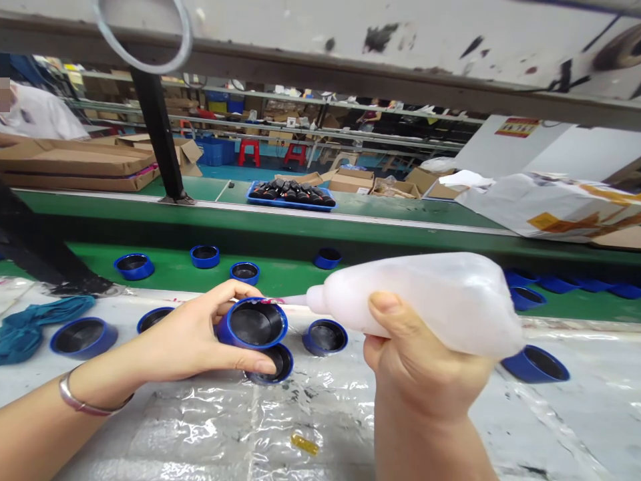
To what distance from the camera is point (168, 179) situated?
516 millimetres

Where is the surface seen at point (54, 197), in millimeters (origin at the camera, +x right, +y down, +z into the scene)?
(-819, -182, 486)

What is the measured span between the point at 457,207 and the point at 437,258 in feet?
3.826

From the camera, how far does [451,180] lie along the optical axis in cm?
122.1

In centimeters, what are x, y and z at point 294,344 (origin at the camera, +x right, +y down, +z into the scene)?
(-4.1, 21.5, 32.3)

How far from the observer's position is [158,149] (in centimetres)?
46.1

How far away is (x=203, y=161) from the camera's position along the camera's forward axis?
2.967 m

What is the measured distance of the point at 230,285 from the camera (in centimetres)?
19.0

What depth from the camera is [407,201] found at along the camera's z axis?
109.1cm

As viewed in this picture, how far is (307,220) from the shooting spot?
66.8cm

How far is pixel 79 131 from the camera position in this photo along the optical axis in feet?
2.555

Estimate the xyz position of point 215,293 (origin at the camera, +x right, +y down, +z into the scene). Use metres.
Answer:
(-0.097, 0.067, 0.180)

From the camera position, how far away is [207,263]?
406 millimetres
